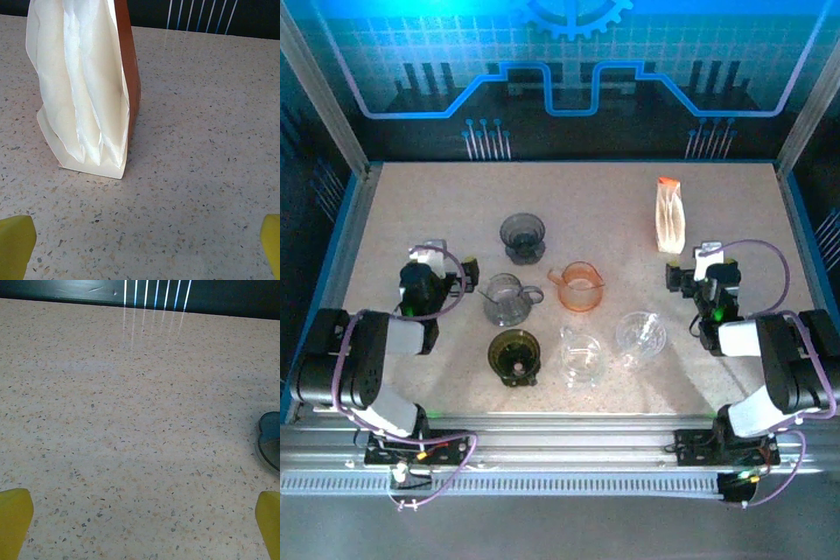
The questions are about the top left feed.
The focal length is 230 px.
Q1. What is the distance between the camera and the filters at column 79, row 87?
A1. about 153mm

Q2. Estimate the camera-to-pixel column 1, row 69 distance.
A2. about 285mm

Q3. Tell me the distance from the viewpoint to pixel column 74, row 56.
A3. about 146mm

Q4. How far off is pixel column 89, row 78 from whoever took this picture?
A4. about 147mm

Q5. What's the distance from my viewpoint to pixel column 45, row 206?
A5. about 172mm

